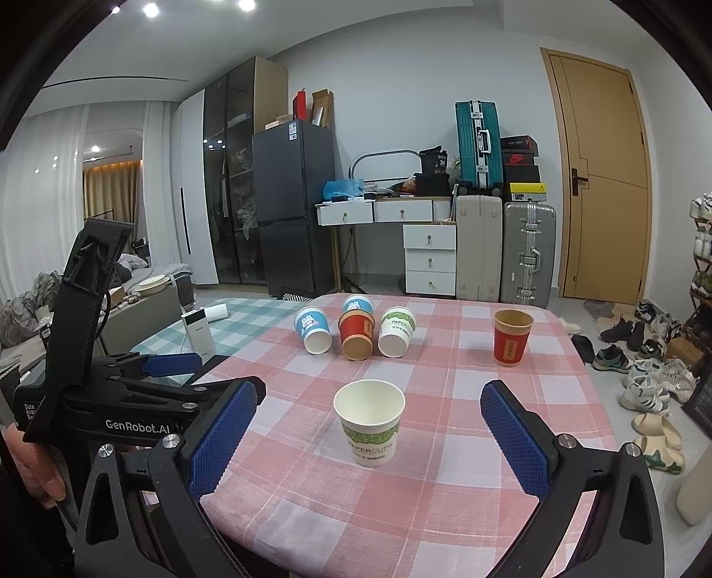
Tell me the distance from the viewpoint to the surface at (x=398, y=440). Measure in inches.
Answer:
12.4 in
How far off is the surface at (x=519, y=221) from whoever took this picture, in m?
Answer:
1.450 m
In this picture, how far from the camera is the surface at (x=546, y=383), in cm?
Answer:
36.2 cm
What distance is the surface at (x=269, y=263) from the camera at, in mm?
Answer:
2346 mm
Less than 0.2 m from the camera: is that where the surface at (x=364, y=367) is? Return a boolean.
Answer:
false
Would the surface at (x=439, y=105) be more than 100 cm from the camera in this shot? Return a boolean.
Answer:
true
